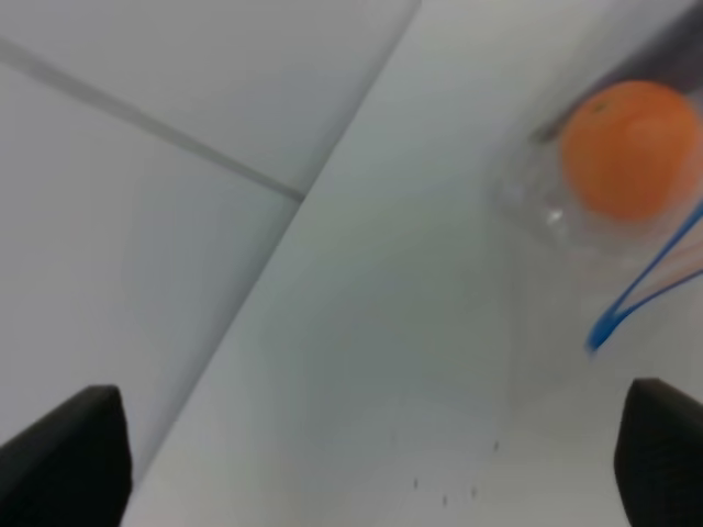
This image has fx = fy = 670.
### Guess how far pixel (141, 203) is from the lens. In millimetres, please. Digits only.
578

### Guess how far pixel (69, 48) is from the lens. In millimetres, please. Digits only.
490

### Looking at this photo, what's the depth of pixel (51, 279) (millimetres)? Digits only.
570

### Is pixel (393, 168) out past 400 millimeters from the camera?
yep

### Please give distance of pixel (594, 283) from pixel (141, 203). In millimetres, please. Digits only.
373

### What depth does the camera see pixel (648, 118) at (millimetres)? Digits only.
425

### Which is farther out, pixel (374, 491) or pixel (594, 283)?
pixel (374, 491)

